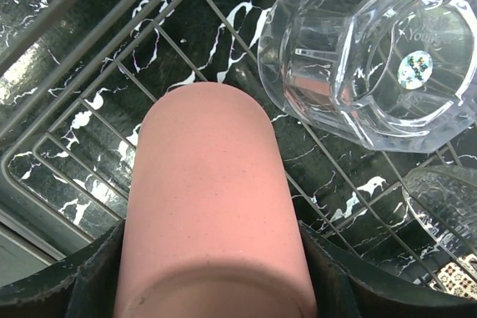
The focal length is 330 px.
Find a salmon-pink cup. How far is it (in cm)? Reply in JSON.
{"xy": [217, 303], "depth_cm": 9.1}
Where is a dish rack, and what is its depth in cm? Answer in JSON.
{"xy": [29, 133], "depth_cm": 21.5}
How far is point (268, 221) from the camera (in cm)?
10.1
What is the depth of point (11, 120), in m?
0.21
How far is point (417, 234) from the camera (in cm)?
29.2
